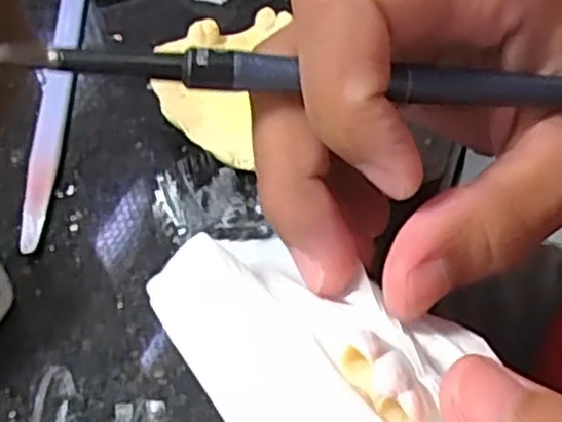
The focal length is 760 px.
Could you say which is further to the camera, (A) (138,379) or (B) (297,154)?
(A) (138,379)

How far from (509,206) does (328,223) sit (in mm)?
38

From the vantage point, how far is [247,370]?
0.477ft

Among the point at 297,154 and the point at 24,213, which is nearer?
the point at 297,154

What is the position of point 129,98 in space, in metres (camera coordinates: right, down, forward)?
(-0.054, -0.041, 0.274)

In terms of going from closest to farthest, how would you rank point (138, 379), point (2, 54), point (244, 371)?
point (244, 371), point (138, 379), point (2, 54)

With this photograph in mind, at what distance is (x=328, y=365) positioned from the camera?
145 mm

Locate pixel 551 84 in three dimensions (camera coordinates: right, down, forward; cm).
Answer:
(6.0, -2.8, 16.2)

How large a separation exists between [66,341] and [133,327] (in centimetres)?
1.8

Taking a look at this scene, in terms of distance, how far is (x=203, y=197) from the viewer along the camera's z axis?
24.7 cm

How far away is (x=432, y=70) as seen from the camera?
0.518 feet

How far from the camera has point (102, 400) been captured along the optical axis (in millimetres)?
206

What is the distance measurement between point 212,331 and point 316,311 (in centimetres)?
2.2

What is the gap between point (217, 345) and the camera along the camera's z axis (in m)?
0.149

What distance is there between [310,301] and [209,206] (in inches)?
3.59

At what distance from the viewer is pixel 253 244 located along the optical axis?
0.235m

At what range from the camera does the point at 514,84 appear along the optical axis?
0.160 meters

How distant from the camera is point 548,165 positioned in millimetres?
160

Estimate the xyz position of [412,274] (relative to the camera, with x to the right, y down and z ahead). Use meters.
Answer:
(0.026, 0.012, 0.148)

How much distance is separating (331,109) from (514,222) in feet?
0.152

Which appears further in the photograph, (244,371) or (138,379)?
(138,379)

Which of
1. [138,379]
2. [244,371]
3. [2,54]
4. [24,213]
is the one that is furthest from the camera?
[2,54]
